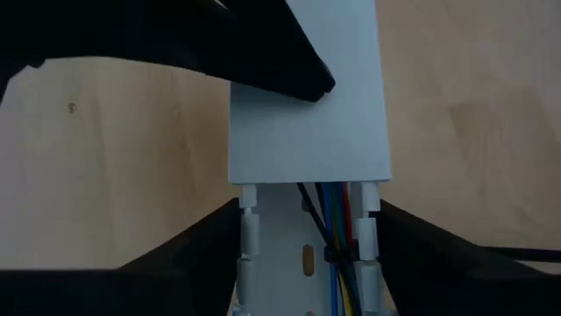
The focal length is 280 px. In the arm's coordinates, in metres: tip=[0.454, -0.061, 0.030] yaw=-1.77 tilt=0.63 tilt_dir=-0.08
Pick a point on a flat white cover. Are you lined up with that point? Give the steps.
Flat white cover: at (307, 114)
Spot straight below the gripper: (309, 216)
Gap right in the picture ≈ 0.001 m
Gap up in the picture ≈ 0.027 m
Picture right, in the arm's axes = (cos(yaw), sin(yaw)) = (cos(-1.77), sin(-1.77)) = (-0.198, -0.980)
Picture up, in the arm's axes = (-sin(yaw), cos(yaw)) = (0.980, -0.198)
Move = gap right × picture right + gap up × picture up = 0.001 × (-0.198, -0.980) + 0.027 × (0.980, -0.198) = (0.026, -0.006) m
New position = tip + move = (0.454, -0.061) + (0.026, -0.006) = (0.480, -0.067) m
Distance to move = √(0.026² + (-0.006)²) = 0.027 m
Lined up (within 0.02 m)? 0.027 ≥ 0.02, so no
